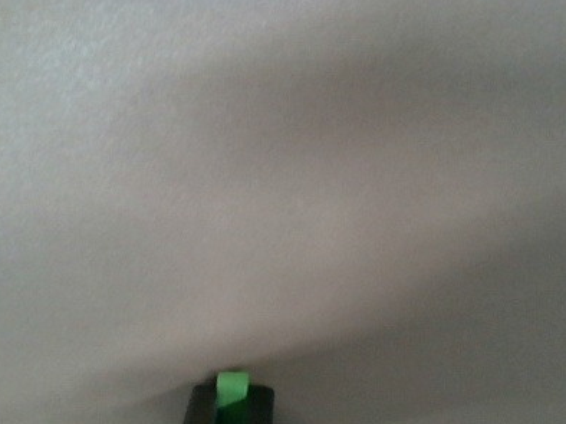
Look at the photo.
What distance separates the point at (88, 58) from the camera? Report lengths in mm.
139 millimeters

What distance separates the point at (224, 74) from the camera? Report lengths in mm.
139 millimeters

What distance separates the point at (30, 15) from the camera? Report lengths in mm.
137 millimeters

